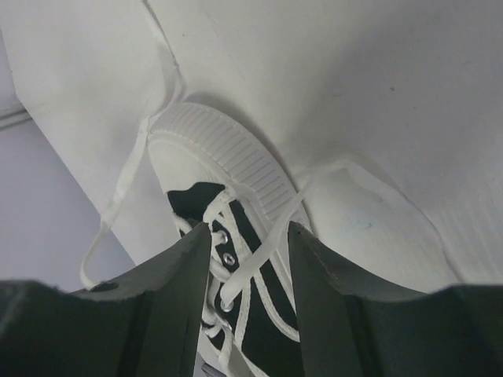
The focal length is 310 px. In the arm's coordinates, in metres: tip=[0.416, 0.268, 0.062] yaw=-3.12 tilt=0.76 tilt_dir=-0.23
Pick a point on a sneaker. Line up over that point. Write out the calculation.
Sneaker: pixel (221, 180)
Going straight down, the gripper lands at: (307, 176)
Offset right in the image ≈ -0.033 m
Offset up in the image ≈ 0.002 m
Image right, in the arm's axes = (cos(yaw), sin(yaw)) = (cos(-3.12), sin(-3.12)) = (-1.000, -0.022)
Image up, in the arm's axes = (-sin(yaw), cos(yaw)) = (0.022, -1.000)
Move = offset right × image right + offset up × image up = -0.033 × (-1.000, -0.022) + 0.002 × (0.022, -1.000) = (0.033, -0.001) m
Target = tip + move = (0.416, 0.268) + (0.033, -0.001) = (0.449, 0.267) m
Distance to move = √(0.033² + (-0.001)²) = 0.033 m
Lined up to begin with (within 0.02 m)? 0.033 ≥ 0.02, so no
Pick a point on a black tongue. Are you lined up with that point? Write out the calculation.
Black tongue: pixel (189, 203)
Going straight down, the gripper lands at: (307, 176)
Offset right in the image ≈ -0.060 m
Offset up in the image ≈ -0.030 m
Image right, in the arm's axes = (cos(yaw), sin(yaw)) = (cos(-3.12), sin(-3.12)) = (-1.000, -0.022)
Image up, in the arm's axes = (-sin(yaw), cos(yaw)) = (0.022, -1.000)
Move = offset right × image right + offset up × image up = -0.060 × (-1.000, -0.022) + (-0.030) × (0.022, -1.000) = (0.059, 0.031) m
Target = tip + move = (0.416, 0.268) + (0.059, 0.031) = (0.475, 0.299) m
Distance to move = √(0.059² + 0.031²) = 0.067 m
Lined up (within 0.02 m)? 0.067 ≥ 0.02, so no
